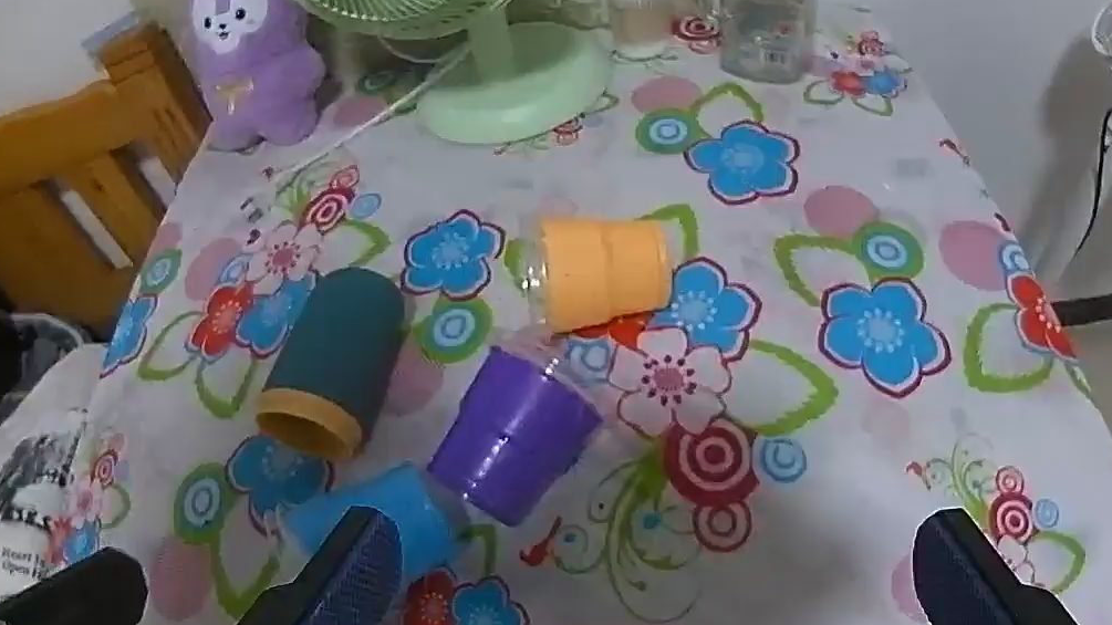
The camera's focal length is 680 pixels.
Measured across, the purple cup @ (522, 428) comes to 6.1 cm.
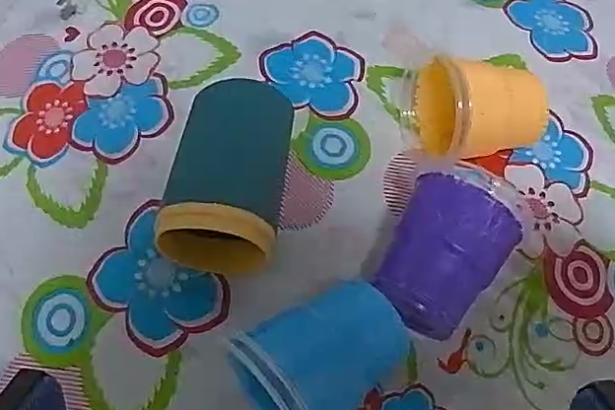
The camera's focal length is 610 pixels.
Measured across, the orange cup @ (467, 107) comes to 6.0 cm.
